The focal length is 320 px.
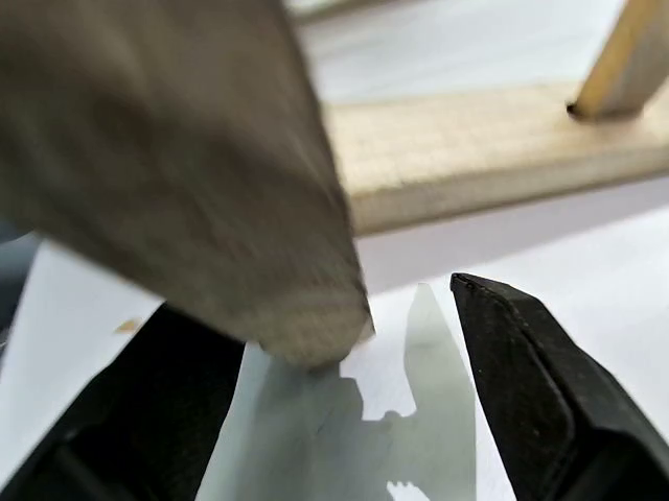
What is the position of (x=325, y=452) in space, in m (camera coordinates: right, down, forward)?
(-0.005, 0.057, 0.097)

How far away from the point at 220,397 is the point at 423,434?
63 millimetres

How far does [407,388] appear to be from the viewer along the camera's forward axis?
10.4 cm

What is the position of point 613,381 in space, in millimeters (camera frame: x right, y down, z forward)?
(47, 20, 54)

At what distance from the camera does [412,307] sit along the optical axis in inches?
4.68

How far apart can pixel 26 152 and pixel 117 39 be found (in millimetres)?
18

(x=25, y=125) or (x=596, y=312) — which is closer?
(x=25, y=125)

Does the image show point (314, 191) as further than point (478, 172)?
No

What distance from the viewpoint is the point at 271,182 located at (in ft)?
0.149

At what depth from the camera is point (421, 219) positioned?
0.448ft

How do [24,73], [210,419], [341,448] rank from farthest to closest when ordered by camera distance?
[341,448] > [210,419] > [24,73]

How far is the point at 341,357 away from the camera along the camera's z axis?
10.8 centimetres

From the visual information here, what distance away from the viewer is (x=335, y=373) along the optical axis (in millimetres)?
109

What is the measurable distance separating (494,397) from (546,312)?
0.023 meters

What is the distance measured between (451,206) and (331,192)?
3.82 inches

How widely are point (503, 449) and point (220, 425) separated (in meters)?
0.064

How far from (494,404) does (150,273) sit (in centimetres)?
7.7

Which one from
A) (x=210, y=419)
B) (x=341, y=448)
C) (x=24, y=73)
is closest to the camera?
(x=24, y=73)

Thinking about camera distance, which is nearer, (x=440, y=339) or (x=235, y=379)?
(x=235, y=379)

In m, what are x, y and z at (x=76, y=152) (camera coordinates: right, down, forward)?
(-0.031, -0.013, 0.037)

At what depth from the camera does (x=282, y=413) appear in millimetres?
103

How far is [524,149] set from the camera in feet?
0.433

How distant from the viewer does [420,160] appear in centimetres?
12.4
